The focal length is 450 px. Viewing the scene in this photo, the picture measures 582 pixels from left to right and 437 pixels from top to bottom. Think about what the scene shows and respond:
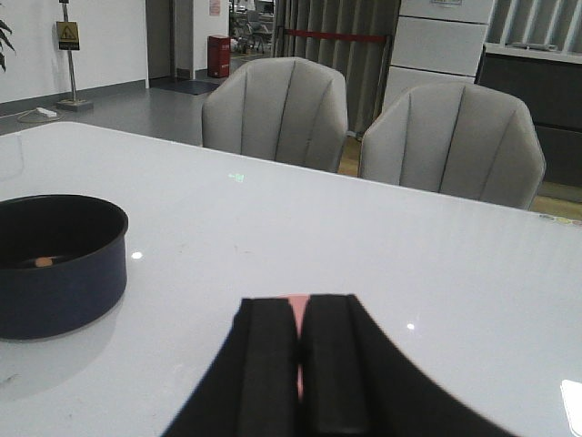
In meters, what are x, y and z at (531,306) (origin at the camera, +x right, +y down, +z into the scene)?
(0.307, 0.124, 0.570)

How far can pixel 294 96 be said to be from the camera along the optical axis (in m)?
1.444

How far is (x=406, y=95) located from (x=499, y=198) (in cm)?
38.3

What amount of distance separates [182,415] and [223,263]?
1.733 feet

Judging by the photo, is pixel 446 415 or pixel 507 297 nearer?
pixel 446 415

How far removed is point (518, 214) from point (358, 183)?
300 millimetres

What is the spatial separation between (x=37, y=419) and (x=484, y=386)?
0.398 metres

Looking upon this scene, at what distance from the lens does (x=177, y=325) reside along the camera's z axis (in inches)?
18.73

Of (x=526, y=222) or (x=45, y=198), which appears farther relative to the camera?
(x=526, y=222)

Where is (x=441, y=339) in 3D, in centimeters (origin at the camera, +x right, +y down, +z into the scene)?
(16.8, 14.4, 49.5)

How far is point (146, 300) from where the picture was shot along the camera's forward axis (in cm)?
50.9

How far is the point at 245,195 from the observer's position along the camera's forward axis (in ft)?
2.669

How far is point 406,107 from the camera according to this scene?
1.288 meters

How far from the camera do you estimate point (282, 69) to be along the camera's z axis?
1455 mm

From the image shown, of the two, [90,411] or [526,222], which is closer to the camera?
[90,411]

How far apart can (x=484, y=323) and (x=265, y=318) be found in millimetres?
496

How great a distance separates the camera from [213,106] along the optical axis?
55.58 inches

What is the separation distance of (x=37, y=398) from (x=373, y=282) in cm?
38.7

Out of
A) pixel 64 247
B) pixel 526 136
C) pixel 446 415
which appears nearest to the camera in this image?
pixel 446 415

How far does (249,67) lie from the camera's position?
4.760 feet

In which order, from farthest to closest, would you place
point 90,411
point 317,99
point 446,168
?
point 317,99 → point 446,168 → point 90,411

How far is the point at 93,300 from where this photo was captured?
452mm

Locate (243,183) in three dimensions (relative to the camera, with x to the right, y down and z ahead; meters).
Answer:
(-0.087, -0.047, 0.863)
